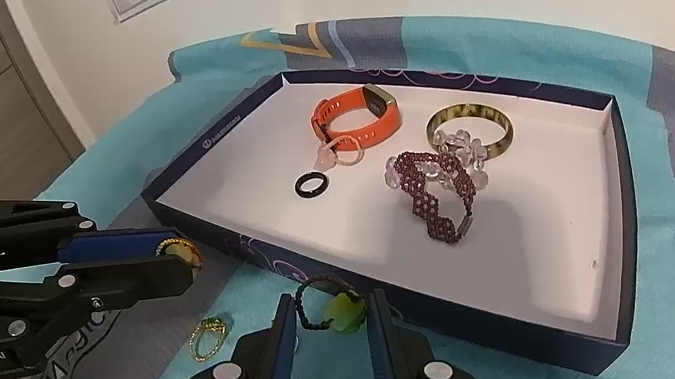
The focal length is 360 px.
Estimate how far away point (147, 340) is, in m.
0.188
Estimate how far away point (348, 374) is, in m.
0.148
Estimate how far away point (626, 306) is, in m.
0.102
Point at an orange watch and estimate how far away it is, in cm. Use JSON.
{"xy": [371, 98], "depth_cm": 27.3}
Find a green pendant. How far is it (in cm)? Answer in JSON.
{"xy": [345, 311], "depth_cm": 12.3}
